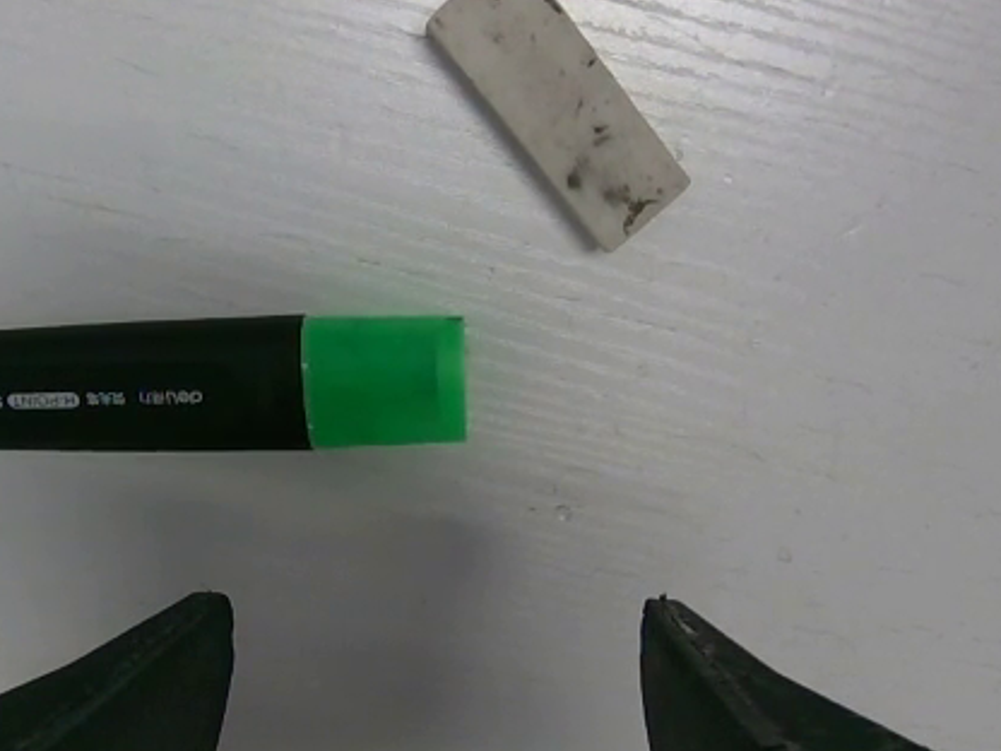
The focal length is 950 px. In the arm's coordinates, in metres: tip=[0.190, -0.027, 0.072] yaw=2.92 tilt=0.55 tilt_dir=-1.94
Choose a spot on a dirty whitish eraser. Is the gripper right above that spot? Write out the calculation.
Dirty whitish eraser: at (501, 27)
Going straight down, the gripper lands at: (418, 487)
Offset right in the picture ≈ 0.016 m
Offset up in the picture ≈ 0.091 m
Picture right, in the arm's axes = (cos(yaw), sin(yaw)) = (cos(2.92), sin(2.92)) = (-0.976, 0.220)
Picture up, in the arm's axes = (-sin(yaw), cos(yaw)) = (-0.220, -0.976)
Move = offset right * picture right + offset up * picture up = 0.016 * (-0.976, 0.220) + 0.091 * (-0.220, -0.976) = (-0.036, -0.085) m
Target = tip + move = (0.190, -0.027) + (-0.036, -0.085) = (0.154, -0.112) m
Distance to move = sqrt((-0.036)^2 + (-0.085)^2) = 0.092 m
Lined up (within 0.02 m)? 0.092 >= 0.02, so no
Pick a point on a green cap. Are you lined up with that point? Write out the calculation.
Green cap: at (383, 381)
Going straight down, the gripper lands at: (418, 487)
Offset right in the picture ≈ -0.006 m
Offset up in the picture ≈ 0.028 m
Picture right, in the arm's axes = (cos(yaw), sin(yaw)) = (cos(2.92), sin(2.92)) = (-0.976, 0.220)
Picture up, in the arm's axes = (-sin(yaw), cos(yaw)) = (-0.220, -0.976)
Move = offset right * picture right + offset up * picture up = -0.006 * (-0.976, 0.220) + 0.028 * (-0.220, -0.976) = (0.000, -0.029) m
Target = tip + move = (0.190, -0.027) + (0.000, -0.029) = (0.190, -0.056) m
Distance to move = sqrt(0.000^2 + (-0.029)^2) = 0.029 m
Lined up (within 0.02 m)? 0.029 >= 0.02, so no
